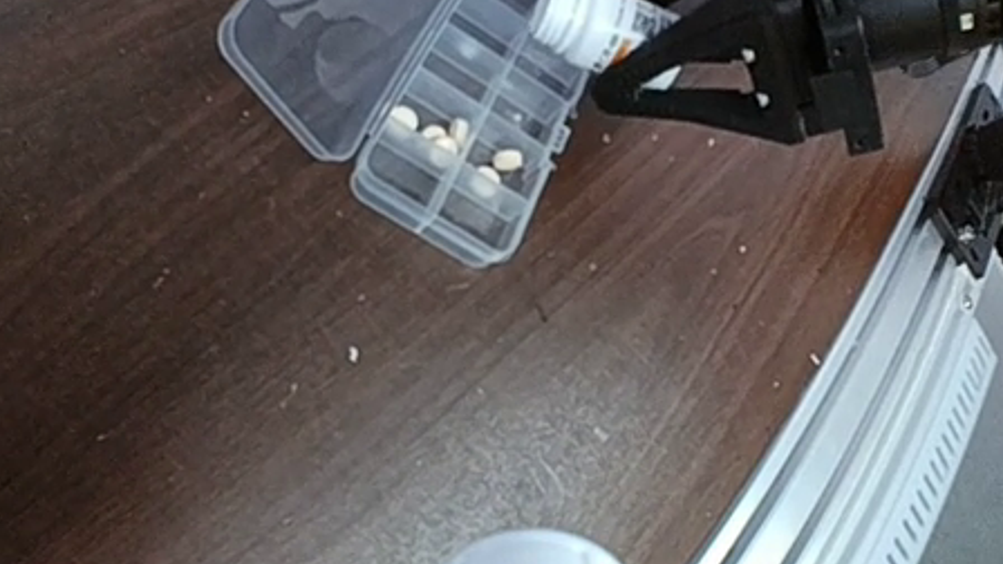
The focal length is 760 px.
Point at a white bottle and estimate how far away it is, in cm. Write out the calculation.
Position in the image: (594, 27)
Endpoints: (537, 4), (639, 44)
Size in pixels = √((639 − 537)² + (44 − 4)²) = 110 px
Physical size ≈ 4.0 cm
Distance = focal length × physical size ÷ size in pixels = 760 × 4.0 ÷ 110 = 27.6 cm
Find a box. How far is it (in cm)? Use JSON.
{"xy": [375, 12], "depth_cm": 27.0}
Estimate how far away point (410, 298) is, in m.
0.27
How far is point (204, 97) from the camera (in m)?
0.25
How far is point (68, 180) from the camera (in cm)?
21.9
